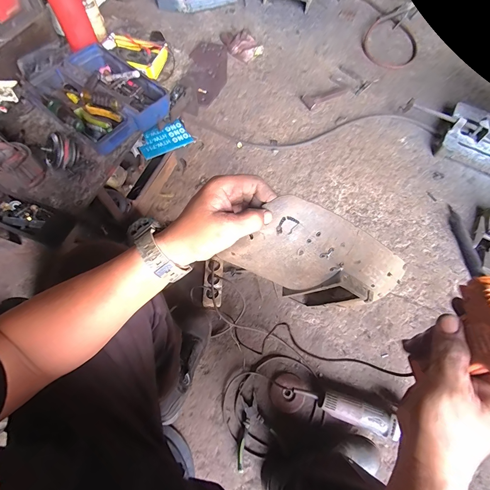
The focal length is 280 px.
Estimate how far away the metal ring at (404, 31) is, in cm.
145.8
